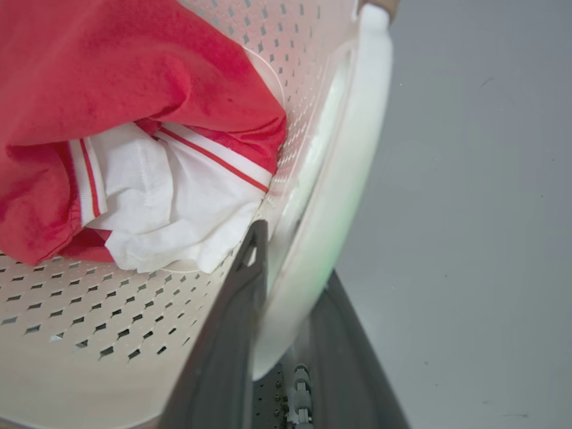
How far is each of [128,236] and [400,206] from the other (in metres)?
0.316

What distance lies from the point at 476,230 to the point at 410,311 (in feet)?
0.437

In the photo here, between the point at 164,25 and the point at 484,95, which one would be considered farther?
the point at 484,95

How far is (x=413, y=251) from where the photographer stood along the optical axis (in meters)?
0.383

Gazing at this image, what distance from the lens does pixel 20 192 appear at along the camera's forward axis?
0.506ft

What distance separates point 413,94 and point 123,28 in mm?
363

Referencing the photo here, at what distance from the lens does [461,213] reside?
38.1 cm

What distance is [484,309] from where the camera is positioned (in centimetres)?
38.2

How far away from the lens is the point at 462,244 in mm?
382

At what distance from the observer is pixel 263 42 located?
0.207 m

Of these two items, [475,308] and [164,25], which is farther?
[475,308]

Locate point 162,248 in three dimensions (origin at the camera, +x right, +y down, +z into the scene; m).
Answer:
(-0.081, 0.022, 0.188)

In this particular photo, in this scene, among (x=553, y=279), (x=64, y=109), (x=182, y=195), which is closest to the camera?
(x=64, y=109)

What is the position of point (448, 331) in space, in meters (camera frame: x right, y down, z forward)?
(0.210, 0.151, 0.383)

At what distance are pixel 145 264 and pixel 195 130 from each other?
95 millimetres

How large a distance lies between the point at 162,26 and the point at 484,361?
1.635 feet

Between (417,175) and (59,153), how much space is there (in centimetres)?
37.1

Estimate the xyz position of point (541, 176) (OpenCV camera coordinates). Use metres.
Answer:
(0.342, -0.051, 0.393)

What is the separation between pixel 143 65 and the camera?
16.1cm

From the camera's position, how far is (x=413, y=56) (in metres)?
0.402

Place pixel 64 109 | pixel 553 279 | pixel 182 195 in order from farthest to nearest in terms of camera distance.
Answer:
pixel 553 279 > pixel 182 195 > pixel 64 109

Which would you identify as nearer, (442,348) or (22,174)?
(22,174)

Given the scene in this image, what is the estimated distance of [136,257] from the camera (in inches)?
7.24
